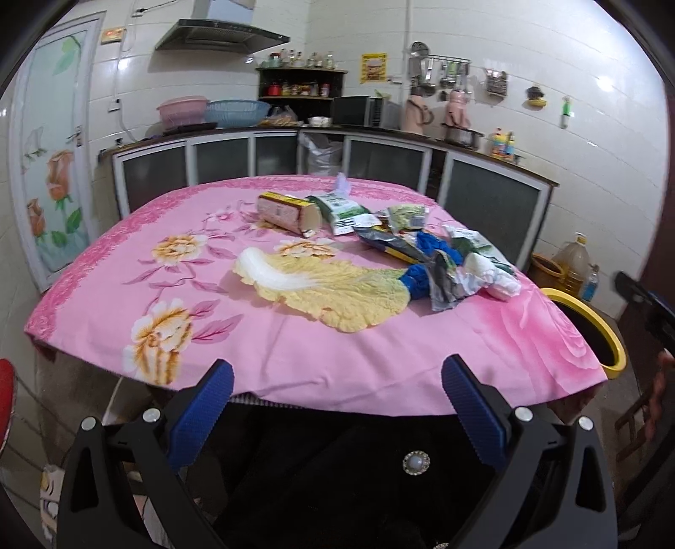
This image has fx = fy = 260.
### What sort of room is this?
It's a kitchen with white tiled walls and a curved counter.

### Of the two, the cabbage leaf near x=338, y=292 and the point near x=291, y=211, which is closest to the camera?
the cabbage leaf

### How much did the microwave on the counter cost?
Can't tell from the photo.

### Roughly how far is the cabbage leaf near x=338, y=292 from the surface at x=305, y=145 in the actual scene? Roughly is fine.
approximately 1860 millimetres

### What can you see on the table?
There is a cabbage leaf, a box, several crumpled packets and wrappers, something blue and crumpled, and some white crumpled material.

